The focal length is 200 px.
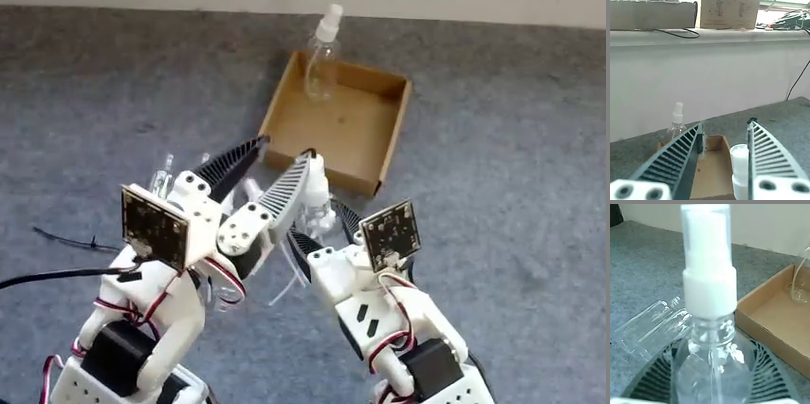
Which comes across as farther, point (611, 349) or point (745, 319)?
point (611, 349)

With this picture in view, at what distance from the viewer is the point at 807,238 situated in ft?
1.340

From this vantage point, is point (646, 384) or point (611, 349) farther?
point (611, 349)

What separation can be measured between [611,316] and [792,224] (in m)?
0.394

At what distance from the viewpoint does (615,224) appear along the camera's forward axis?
705 mm

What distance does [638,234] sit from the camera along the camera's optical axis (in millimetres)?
617

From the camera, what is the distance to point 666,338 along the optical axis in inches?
12.10

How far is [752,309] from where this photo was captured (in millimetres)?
316

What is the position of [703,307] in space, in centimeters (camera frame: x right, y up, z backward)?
(-0.3, -0.2, -8.9)

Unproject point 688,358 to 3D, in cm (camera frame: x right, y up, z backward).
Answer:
(-1.1, -2.8, -10.4)

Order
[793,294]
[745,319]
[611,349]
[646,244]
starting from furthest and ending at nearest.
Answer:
[646,244] → [793,294] → [611,349] → [745,319]

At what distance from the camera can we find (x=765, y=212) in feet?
1.403

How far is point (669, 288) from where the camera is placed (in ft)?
1.311

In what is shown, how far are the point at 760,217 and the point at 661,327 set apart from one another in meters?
0.320

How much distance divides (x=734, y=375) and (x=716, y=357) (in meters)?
0.014

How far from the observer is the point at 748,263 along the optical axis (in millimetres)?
439

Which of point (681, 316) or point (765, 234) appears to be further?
point (765, 234)

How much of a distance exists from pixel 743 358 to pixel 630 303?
0.321m

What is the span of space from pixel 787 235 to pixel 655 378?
432mm

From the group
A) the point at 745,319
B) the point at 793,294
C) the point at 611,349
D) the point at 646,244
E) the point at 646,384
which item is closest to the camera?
the point at 646,384

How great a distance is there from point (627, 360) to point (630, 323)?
0.073 m

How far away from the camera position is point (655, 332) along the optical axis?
0.319m

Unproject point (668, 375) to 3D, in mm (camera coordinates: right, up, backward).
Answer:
(-19, -33, -92)
